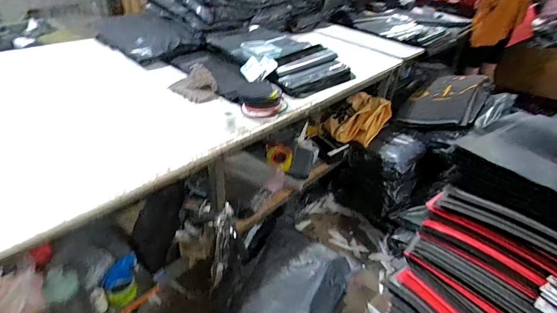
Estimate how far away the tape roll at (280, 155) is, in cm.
152.1
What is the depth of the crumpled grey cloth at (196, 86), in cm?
127.2
